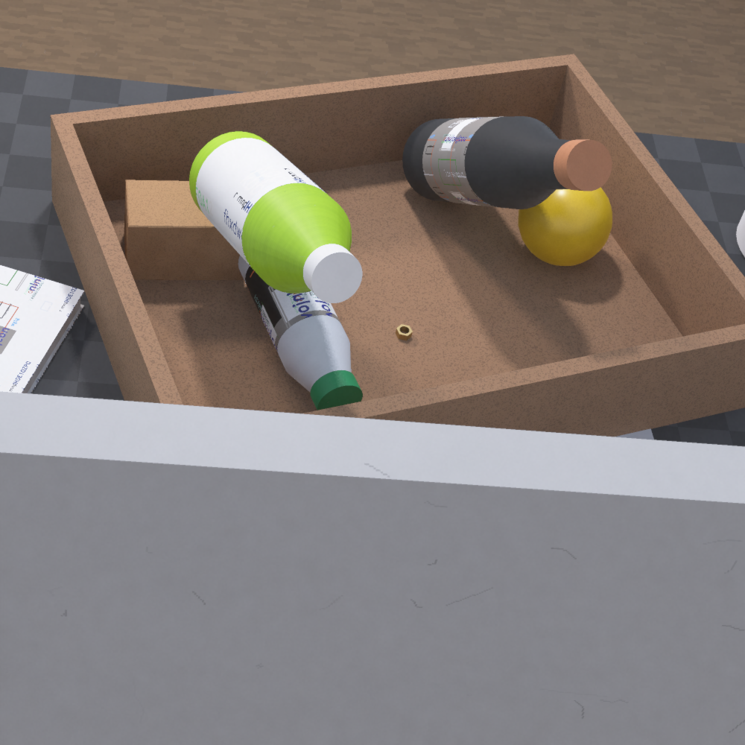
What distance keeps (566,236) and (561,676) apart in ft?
1.91

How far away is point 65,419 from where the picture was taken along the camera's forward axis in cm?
36.7

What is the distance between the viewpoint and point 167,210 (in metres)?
0.94

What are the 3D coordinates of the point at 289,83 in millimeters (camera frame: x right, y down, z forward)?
(-126, -437, 2173)

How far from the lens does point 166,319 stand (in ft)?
3.09

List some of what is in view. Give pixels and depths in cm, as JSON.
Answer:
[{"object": "box", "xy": [173, 235], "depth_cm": 93.7}, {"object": "nut", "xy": [404, 329], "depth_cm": 96.5}]

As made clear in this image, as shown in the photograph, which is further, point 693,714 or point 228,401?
point 228,401

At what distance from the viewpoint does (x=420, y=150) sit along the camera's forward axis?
101.8cm

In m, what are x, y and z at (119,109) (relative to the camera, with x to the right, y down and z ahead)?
(-0.170, -0.177, 0.967)

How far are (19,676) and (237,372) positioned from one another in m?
0.49

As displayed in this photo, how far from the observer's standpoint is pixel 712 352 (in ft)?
2.96

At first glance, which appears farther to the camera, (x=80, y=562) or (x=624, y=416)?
(x=624, y=416)

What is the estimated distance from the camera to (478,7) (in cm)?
239.4

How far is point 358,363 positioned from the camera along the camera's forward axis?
941 mm

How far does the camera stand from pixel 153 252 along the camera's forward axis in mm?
945

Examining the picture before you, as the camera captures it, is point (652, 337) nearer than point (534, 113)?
Yes

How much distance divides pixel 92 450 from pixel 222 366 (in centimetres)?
56.0

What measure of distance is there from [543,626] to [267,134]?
0.66m
